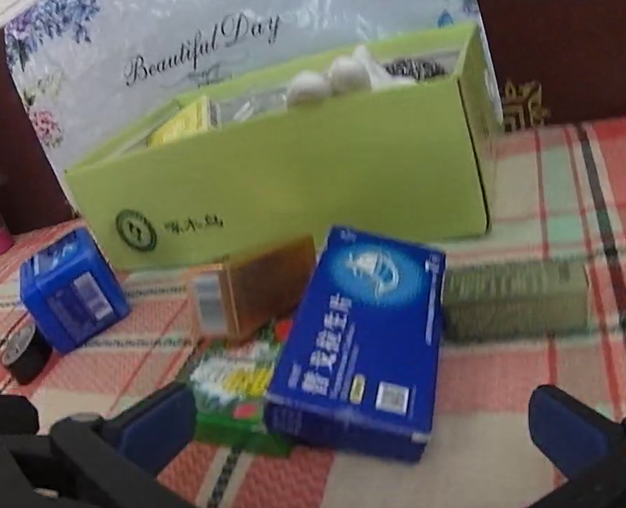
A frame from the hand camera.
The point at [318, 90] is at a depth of 9.7 inches.
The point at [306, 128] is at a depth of 10.3 inches.
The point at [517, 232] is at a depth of 10.3 inches.
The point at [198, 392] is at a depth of 8.1 inches.
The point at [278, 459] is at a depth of 7.3 inches.
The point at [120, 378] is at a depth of 10.4 inches.
